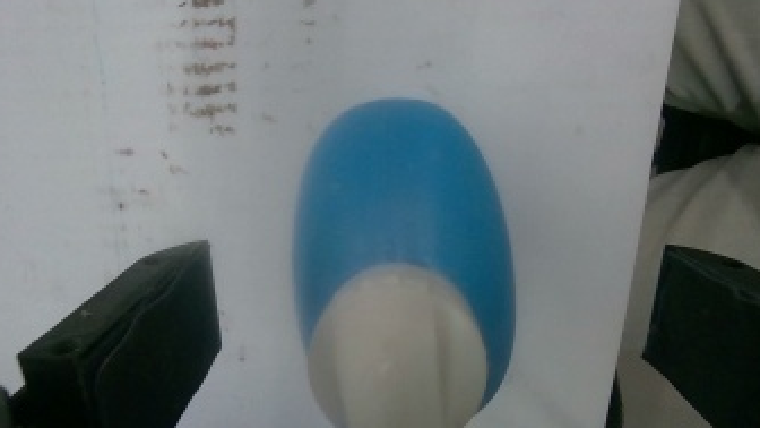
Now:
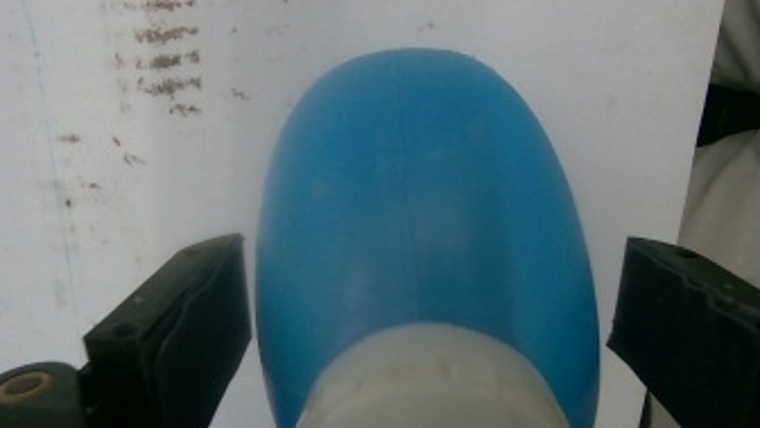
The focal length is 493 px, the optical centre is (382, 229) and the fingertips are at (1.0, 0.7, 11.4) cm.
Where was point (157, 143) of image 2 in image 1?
[198, 157]
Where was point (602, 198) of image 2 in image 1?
[570, 209]
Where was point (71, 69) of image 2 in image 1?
[130, 94]
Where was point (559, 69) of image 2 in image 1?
[535, 101]
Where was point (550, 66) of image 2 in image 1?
[527, 99]
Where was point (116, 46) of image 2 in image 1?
[168, 77]
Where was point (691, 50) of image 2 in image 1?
[644, 88]
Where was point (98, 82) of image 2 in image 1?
[152, 106]
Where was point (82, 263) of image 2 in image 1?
[129, 257]
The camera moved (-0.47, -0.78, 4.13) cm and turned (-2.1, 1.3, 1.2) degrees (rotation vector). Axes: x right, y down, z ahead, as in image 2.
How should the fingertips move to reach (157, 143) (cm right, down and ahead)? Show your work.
In image 1: (198, 157)
Lens distortion: small
Corrected for the turn = (198, 157) rotated by (2.1, -1.3, -1.2) degrees = (182, 142)
Shift in x = 182 - 157 = 25 px
Pixels from centre = 182 - 382 = -200 px
Depth = (focal length * move right - pixels from centre * move ahead) / shift = (493 * (-0.47) - (-200) * 4.13) / 25 = (-231.71 - (-826)) / 25 = 594.29 / 25 = 23.8 cm
Right of the camera = (x - centre x) * depth / focal length = (157 - 382) * 23.8 / 493 = -10.9 cm
Down from the camera = (y - centre y) * depth / focal length = (143 - 229) * 23.8 / 493 = -4.2 cm
Offset = (right, down, depth) - fingertips = (-10.9, -4.2, 23.8) - (1.0, 0.7, 11.4) = (-11.9, -4.9, 12.4) cm
Would the fingertips close on that exact spot? no
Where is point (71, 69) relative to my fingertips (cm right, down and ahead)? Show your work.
In image 1: (130, 94)
Lens distortion: small
Corrected for the turn = (130, 94) rotated by (2.1, -1.3, -1.2) degrees = (110, 78)
Shift in x = 110 - 71 = 39 px
Pixels from centre = 110 - 382 = -272 px
Depth = (focal length * move right - pixels from centre * move ahead) / shift = (493 * (-0.47) - (-272) * 4.13) / 39 = (-231.71 - (-1123.36)) / 39 = 891.65 / 39 = 22.9 cm
Right of the camera: about -14.7 cm
Down from the camera: about -7.5 cm
Offset = (right, down, depth) - fingertips = (-14.7, -7.5, 22.9) - (1.0, 0.7, 11.4) = (-15.7, -8.2, 11.5) cm
Would the fingertips close on that exact spot? no
